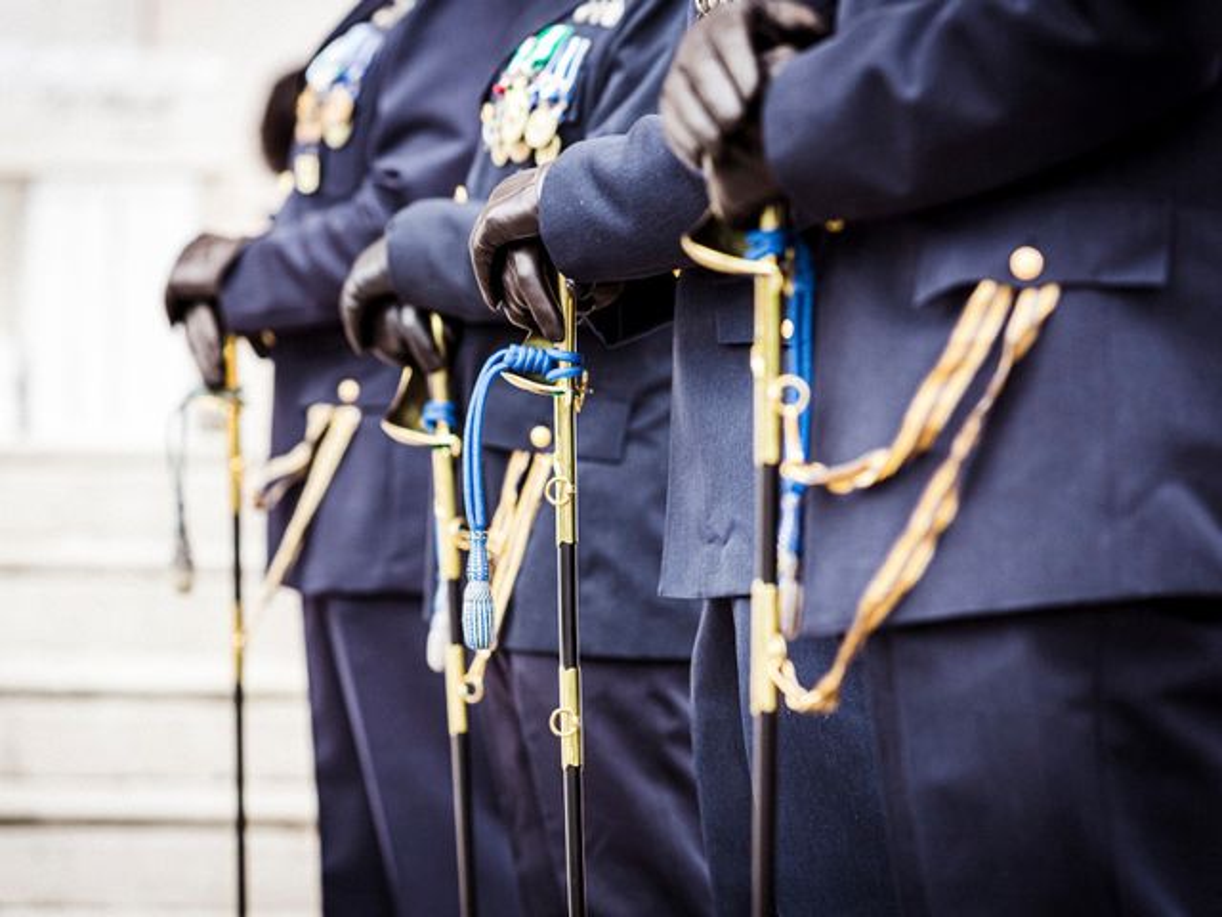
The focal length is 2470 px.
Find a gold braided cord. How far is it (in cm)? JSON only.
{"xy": [925, 511], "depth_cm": 158.8}
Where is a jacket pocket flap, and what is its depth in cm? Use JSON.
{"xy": [1056, 239], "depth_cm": 158.1}
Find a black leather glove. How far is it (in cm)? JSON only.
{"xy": [516, 256], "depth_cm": 200.9}
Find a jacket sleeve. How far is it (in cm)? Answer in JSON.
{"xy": [619, 207], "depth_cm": 187.9}
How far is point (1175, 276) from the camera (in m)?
1.57
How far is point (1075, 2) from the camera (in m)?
1.52
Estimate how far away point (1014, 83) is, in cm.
154.3
